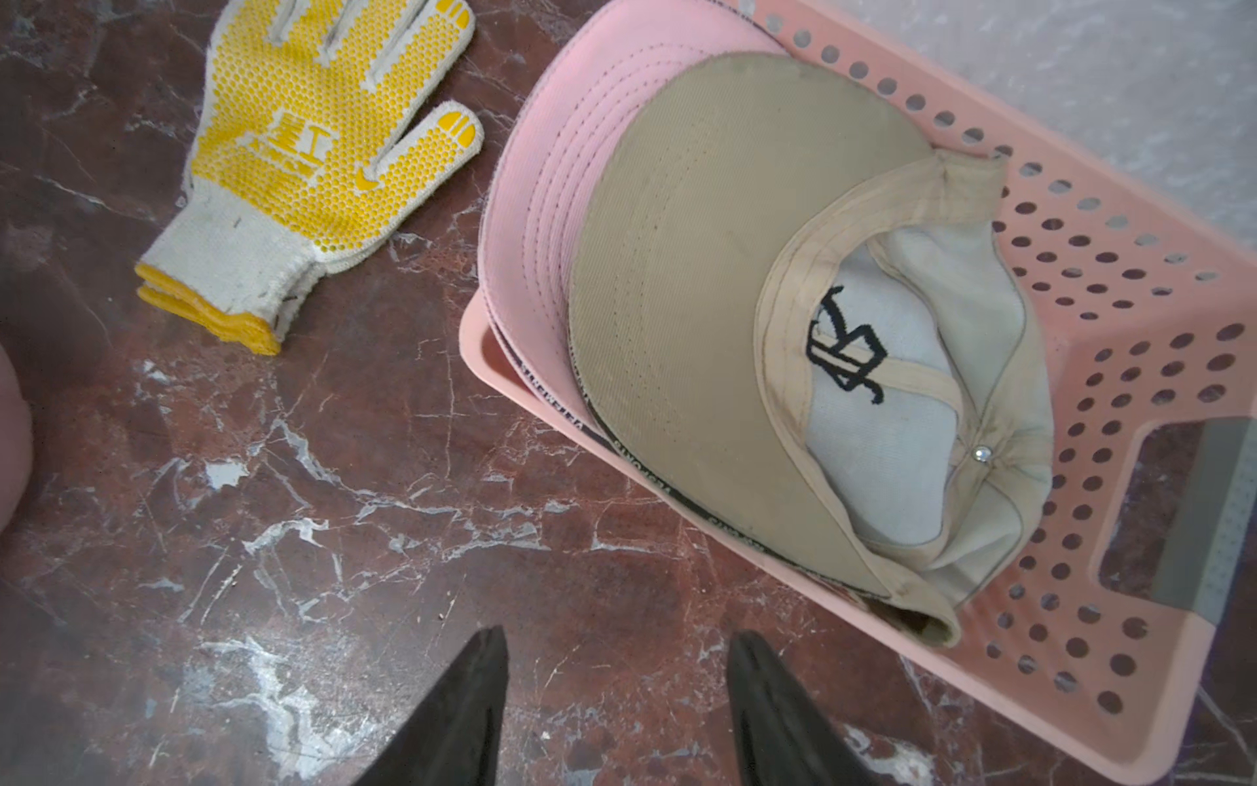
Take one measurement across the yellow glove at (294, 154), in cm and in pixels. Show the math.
Actual span ≈ 13.1 cm
Opposite edges: (200, 123), (426, 198)
Apparent span = √((426 − 200)² + (198 − 123)²) = 238 px
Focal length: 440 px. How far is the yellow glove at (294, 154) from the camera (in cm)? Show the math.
Depth = focal length × actual span ÷ apparent span = 440 × 13.1 ÷ 238 = 24.2 cm
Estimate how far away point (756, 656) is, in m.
0.08
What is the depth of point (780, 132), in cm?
17.6
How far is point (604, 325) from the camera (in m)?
0.15
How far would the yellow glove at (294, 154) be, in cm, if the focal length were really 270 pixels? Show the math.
Depth = focal length × actual span ÷ apparent span = 270 × 13.1 ÷ 238 = 14.9 cm
